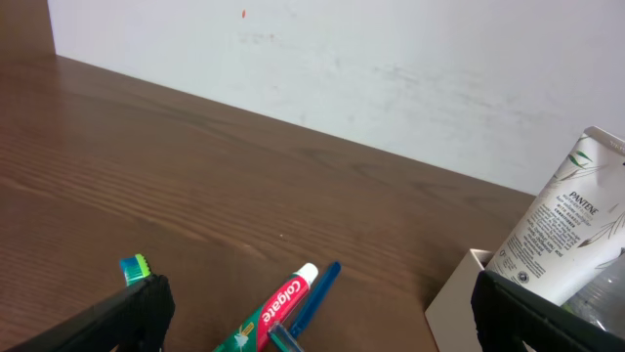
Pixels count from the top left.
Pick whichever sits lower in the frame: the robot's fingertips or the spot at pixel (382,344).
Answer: the spot at pixel (382,344)
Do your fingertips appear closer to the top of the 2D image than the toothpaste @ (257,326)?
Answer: yes
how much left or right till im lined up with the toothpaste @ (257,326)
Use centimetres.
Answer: left by 4.3 centimetres
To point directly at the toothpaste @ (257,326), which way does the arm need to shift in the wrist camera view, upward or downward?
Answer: down
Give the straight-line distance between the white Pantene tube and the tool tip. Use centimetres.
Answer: 19.4 centimetres
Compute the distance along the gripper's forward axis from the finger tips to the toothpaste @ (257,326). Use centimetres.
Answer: 9.6 centimetres
